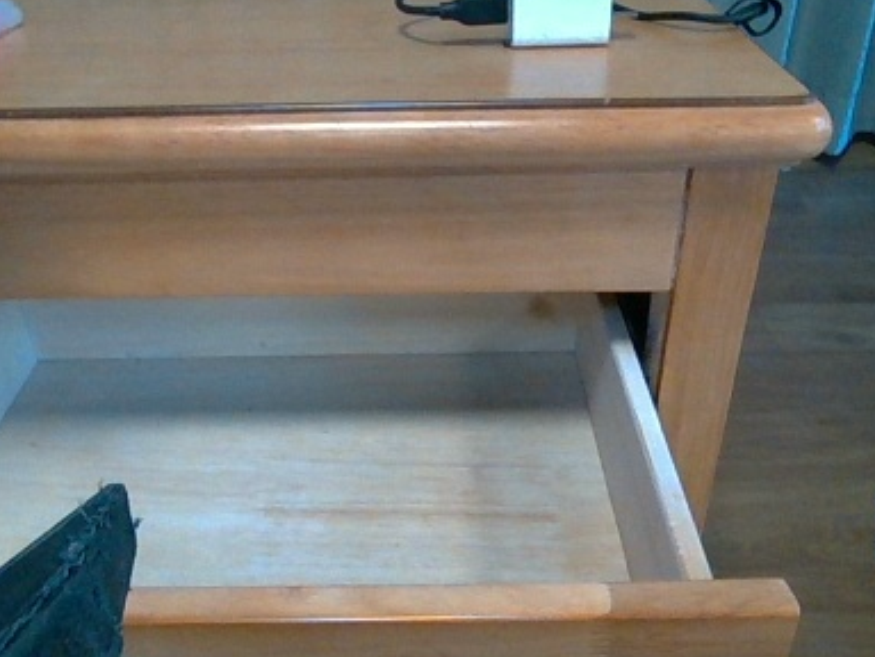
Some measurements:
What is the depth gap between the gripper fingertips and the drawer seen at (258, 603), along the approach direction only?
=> 114 millimeters
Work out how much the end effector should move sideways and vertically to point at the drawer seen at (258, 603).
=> 55 millimeters to the left; 143 millimeters down
